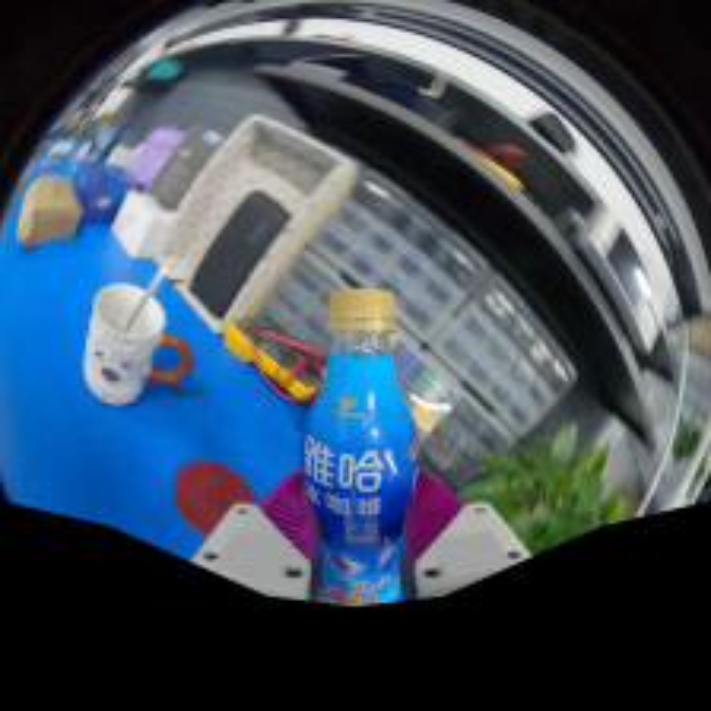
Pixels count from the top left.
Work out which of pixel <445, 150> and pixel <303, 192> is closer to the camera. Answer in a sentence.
Measured from the camera, the closer of pixel <445, 150> and pixel <303, 192> is pixel <445, 150>.
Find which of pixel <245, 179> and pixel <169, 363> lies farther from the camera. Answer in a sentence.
Out of pixel <245, 179> and pixel <169, 363>, the one further from the camera is pixel <245, 179>.
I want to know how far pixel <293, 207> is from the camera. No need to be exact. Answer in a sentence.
Looking through the camera, pixel <293, 207> is about 44 cm away.
